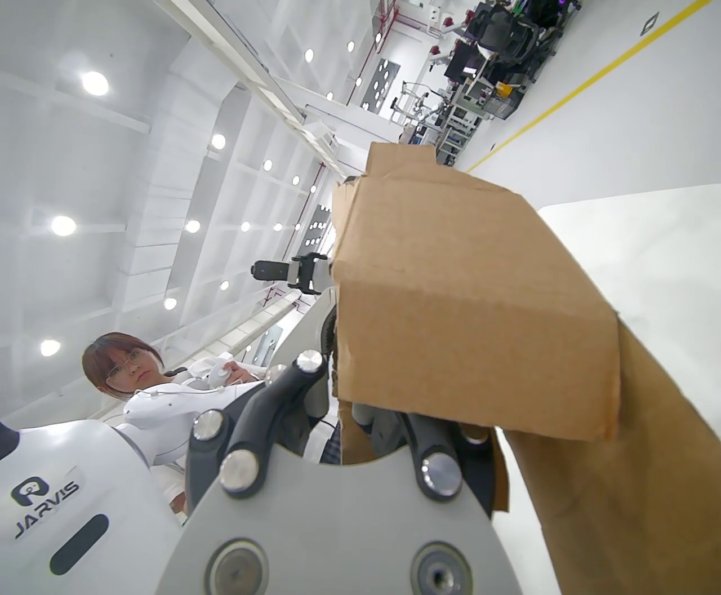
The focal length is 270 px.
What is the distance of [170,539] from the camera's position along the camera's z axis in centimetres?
31.6

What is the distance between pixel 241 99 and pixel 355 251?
5109mm

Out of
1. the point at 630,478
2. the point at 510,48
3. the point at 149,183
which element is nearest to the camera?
the point at 630,478

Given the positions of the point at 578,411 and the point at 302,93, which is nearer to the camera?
the point at 578,411

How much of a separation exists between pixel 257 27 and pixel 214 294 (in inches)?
170.80

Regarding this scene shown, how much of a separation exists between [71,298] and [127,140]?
6.893 feet

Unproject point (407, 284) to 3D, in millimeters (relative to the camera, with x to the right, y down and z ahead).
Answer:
(14, 0, 71)

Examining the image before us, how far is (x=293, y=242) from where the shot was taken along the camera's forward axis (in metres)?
6.914

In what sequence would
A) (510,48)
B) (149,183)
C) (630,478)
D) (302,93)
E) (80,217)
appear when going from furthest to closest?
(302,93), (149,183), (80,217), (510,48), (630,478)

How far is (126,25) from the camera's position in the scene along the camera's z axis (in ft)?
8.118

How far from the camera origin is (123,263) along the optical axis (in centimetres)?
359.5

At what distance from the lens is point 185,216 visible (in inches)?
158.63

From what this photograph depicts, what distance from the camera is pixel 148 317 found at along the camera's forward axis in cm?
416.5

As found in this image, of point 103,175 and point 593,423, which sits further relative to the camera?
point 103,175

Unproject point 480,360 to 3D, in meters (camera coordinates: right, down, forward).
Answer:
(0.032, 0.019, 0.067)

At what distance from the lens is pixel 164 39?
2.864 m

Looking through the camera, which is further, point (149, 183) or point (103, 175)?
point (149, 183)

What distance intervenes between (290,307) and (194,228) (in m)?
2.855

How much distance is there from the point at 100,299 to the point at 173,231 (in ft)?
4.386

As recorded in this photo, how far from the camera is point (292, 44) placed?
3860 mm

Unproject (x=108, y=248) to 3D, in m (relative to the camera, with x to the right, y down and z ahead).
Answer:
(-3.217, -0.488, 3.371)

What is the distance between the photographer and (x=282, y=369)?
8.6 centimetres

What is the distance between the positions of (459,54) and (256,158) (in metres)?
3.614
